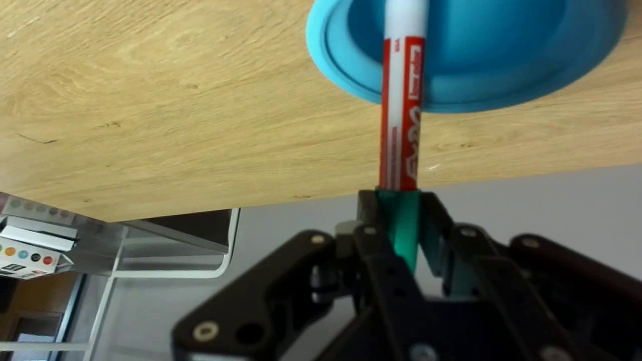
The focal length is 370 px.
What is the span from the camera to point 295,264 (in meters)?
0.106

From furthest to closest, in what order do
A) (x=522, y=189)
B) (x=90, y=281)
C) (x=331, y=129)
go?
(x=90, y=281)
(x=522, y=189)
(x=331, y=129)

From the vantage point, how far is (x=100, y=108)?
1.097ft

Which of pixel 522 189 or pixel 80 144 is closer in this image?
pixel 80 144

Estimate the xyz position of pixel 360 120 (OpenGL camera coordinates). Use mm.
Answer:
(32, 54, -321)

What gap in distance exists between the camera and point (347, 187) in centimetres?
47.1

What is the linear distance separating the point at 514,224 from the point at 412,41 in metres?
0.606

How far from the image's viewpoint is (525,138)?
0.332 metres

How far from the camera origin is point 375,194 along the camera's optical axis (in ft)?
0.526

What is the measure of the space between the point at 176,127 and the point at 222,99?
7.8cm

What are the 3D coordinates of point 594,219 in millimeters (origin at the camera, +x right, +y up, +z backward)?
(435, -62, -591)

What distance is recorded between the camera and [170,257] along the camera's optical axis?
115.5 centimetres

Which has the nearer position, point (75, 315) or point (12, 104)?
point (12, 104)

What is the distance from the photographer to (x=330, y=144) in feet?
1.208

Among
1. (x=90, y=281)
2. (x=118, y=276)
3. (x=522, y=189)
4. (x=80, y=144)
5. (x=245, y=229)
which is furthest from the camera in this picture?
(x=90, y=281)

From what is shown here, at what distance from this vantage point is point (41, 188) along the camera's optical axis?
569mm

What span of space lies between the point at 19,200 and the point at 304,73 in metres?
1.128

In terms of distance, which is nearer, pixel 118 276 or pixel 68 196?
pixel 68 196

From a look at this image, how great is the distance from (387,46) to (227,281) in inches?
38.28

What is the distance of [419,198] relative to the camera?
6.26 inches

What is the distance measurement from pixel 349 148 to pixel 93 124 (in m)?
0.255

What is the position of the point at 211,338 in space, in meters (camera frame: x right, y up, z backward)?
(-0.024, -0.034, -0.080)

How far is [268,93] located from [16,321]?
7.556 feet
